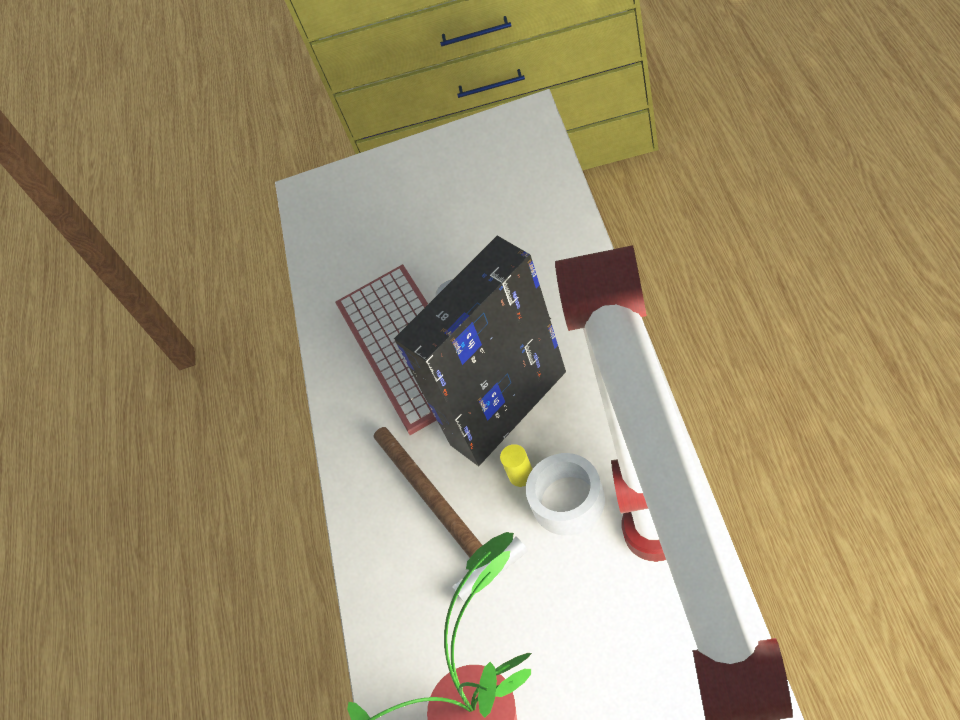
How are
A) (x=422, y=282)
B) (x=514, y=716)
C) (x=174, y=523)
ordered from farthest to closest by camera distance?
1. (x=174, y=523)
2. (x=422, y=282)
3. (x=514, y=716)

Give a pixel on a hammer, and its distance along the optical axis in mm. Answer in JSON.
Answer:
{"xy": [442, 508], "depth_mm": 1477}

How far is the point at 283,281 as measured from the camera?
2.91 metres

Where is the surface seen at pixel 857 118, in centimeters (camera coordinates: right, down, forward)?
(98.9, -63.3, 275.5)

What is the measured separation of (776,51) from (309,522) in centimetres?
182.2

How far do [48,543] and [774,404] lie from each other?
5.859 feet

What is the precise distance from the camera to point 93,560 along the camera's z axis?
2551 millimetres

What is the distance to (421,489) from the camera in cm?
150.3

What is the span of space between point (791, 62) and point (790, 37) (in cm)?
10.2

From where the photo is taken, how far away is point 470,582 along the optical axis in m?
1.41

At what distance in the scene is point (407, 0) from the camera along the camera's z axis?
92.59 inches

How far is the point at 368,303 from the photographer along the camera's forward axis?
1.73 meters

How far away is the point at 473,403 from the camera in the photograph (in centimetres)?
143.0

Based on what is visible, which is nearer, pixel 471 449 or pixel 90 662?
pixel 471 449

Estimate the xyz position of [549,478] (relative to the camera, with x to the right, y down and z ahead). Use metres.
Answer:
(0.097, 0.166, 1.474)

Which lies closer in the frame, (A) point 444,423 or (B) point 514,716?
(B) point 514,716

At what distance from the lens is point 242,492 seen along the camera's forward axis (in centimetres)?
255.9

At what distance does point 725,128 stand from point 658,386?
2095mm
